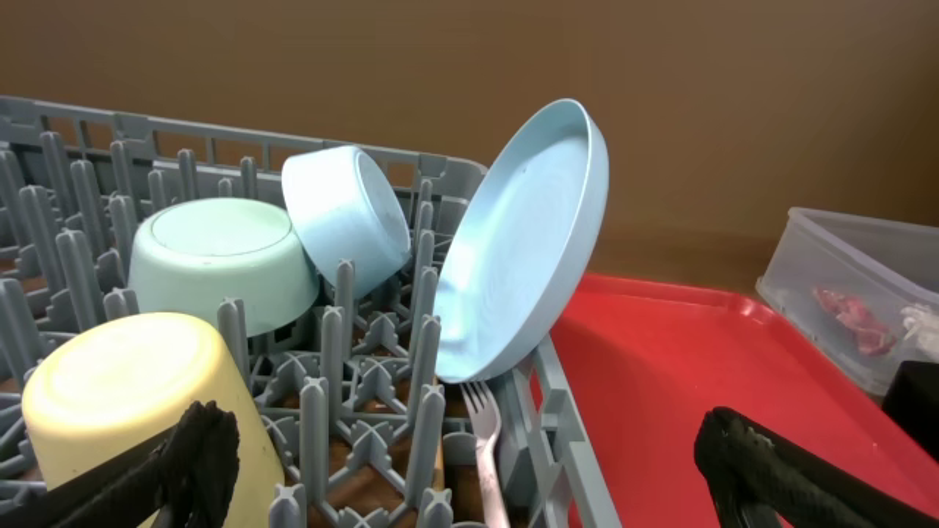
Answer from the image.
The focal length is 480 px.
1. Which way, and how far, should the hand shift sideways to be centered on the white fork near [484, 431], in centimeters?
0.9 right
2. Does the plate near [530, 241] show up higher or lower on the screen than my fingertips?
higher
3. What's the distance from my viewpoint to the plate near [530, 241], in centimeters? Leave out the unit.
30.7
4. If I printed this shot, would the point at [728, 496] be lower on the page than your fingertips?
yes
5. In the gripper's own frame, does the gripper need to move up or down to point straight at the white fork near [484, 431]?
down
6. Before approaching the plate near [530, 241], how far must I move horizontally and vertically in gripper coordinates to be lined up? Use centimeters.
3.9 right, 4.9 down
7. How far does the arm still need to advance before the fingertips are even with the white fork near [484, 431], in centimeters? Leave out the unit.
13.8
